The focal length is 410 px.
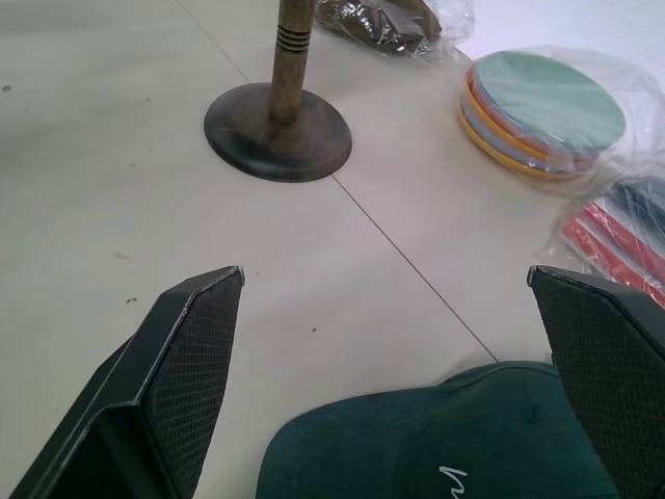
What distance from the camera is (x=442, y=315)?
369mm

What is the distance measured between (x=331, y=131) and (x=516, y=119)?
219mm

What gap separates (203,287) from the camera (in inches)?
3.13

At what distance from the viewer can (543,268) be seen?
97 mm

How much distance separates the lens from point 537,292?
9.9cm

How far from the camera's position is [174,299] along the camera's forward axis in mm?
75

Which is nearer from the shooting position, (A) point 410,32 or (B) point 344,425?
(B) point 344,425

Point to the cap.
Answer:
(469, 437)

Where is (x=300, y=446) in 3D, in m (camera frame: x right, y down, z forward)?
(-0.017, 0.127, 0.262)

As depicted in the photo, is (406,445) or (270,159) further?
(270,159)

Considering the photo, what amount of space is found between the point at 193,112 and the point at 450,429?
0.39 meters

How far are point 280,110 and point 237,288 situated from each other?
1.226ft

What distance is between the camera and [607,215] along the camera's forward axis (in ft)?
1.39

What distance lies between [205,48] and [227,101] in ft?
0.38

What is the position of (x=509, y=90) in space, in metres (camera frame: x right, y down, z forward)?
(0.229, -0.198, 0.511)

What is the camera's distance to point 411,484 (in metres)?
0.23

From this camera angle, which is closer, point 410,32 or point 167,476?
point 167,476

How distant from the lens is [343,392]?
305 mm
